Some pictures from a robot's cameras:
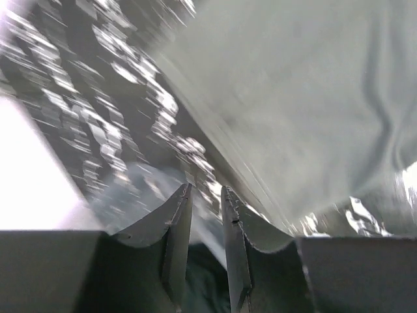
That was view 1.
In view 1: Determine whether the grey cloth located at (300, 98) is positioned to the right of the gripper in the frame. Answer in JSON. {"answer": true}
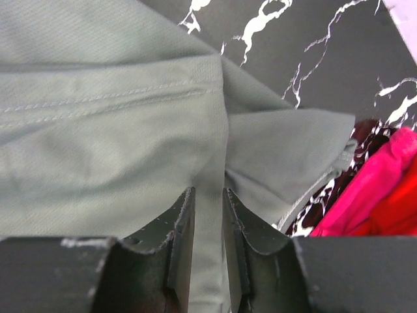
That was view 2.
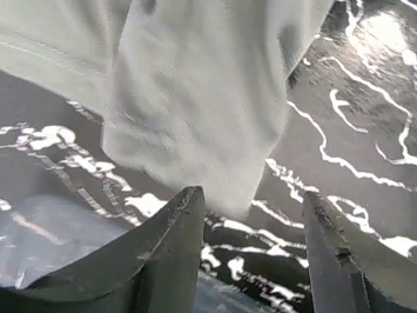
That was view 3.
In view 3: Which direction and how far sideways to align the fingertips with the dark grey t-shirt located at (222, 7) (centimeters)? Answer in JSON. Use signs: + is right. {"right_cm": -1.4}
